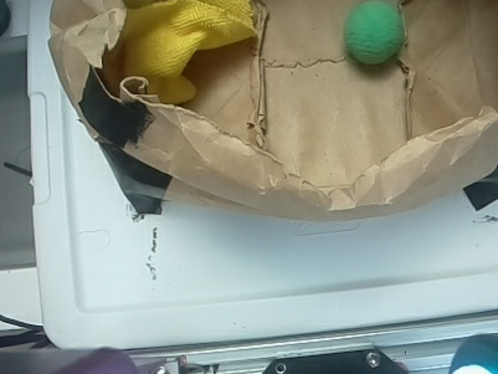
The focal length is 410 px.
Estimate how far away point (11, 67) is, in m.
0.324
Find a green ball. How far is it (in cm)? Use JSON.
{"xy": [374, 31], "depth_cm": 27.9}
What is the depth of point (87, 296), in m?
0.296
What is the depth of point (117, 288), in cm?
29.5
